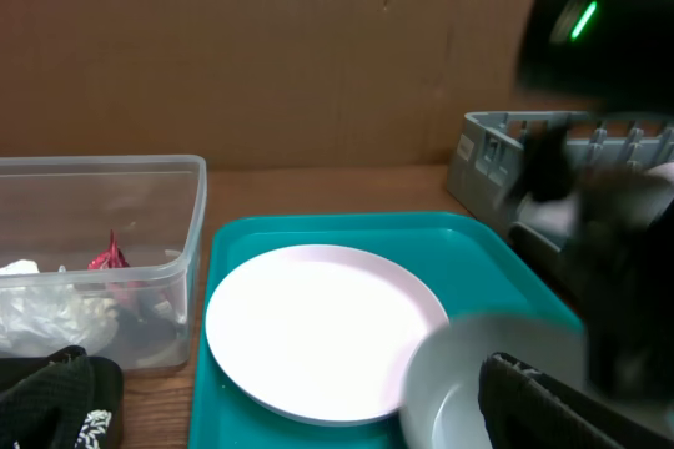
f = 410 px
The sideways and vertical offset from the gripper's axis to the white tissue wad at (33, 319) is 6.1 inches left and 3.4 inches down.
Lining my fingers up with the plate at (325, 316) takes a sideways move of 1.2 inches right.
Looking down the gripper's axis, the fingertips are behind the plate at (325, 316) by 7.7 inches.
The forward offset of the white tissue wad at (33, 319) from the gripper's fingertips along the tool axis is 4.8 inches.
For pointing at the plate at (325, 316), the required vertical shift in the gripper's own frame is down.
